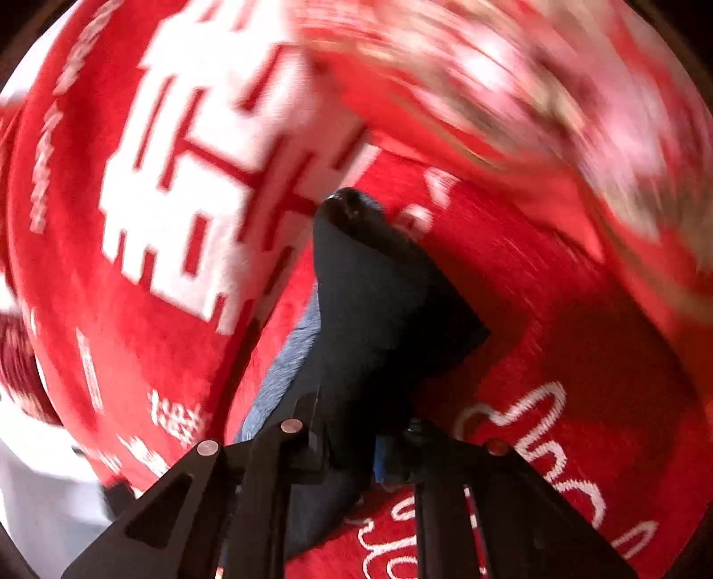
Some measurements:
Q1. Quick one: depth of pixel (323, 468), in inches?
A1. 2.6 inches.

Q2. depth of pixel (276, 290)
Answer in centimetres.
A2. It's roughly 29.9 centimetres from the lens.

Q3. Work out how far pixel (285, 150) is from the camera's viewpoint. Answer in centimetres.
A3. About 20.9 centimetres from the camera.

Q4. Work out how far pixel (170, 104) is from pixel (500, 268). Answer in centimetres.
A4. Looks like 31.1 centimetres.

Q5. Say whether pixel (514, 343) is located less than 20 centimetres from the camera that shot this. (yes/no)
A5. yes

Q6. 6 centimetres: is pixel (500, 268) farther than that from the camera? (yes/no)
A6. yes

